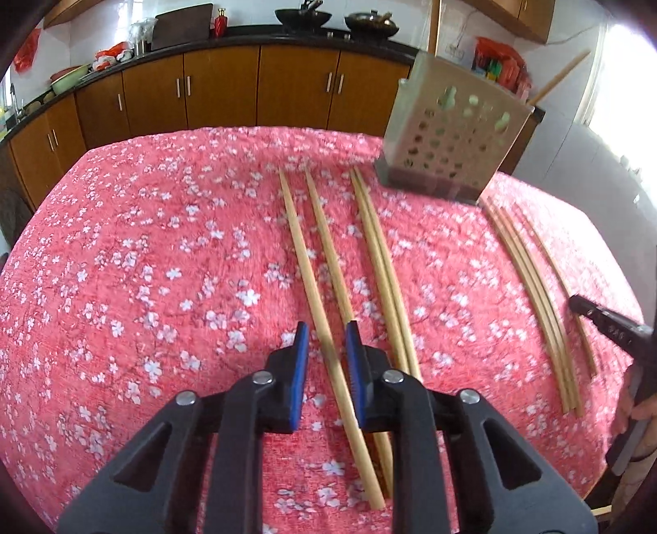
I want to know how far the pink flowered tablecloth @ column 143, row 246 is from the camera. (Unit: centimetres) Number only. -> 15.0
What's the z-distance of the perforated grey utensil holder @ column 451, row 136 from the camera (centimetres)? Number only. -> 19.0
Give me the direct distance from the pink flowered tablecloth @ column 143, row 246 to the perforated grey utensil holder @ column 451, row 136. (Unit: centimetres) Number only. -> 27.5
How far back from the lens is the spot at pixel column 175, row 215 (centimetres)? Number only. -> 17.4
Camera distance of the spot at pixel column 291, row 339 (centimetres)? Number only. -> 13.2
